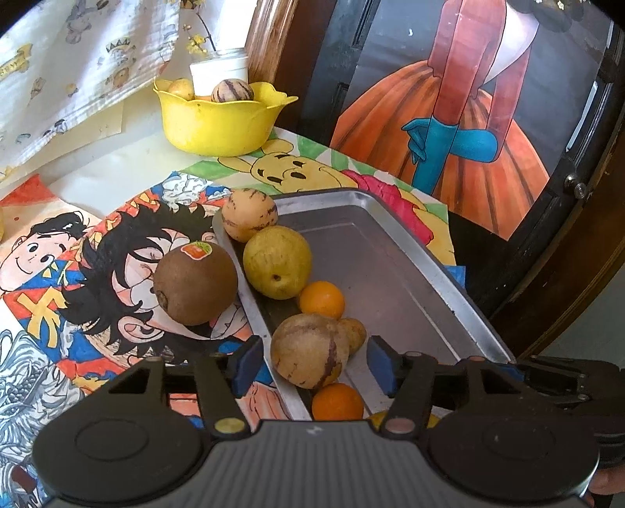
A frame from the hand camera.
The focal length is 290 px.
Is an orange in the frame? Yes
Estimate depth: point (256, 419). 16.0 cm from the camera.
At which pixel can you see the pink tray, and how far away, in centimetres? I can't spot any pink tray.
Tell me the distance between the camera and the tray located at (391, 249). About 31.1 cm.
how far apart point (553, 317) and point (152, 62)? It's about 100.5 cm.
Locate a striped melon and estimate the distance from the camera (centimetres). (307, 350), 15.5 cm
